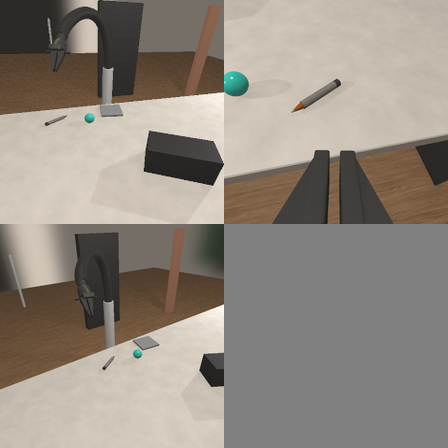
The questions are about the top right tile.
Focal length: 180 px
Q1. Any idea how far the point at [299, 90] is from the marker at [317, 95]?
A1. 44 millimetres or so.

Q2. i need the depth for the marker at [317, 95]
A2. The depth is 313 millimetres.

Q3. Need the closer of the point at [364, 40] and the ball at [234, 83] to the camera.
A3. The ball at [234, 83] is nearer.

Q4. Distance of the point at [321, 93] from the lens?
A4. About 316 millimetres.

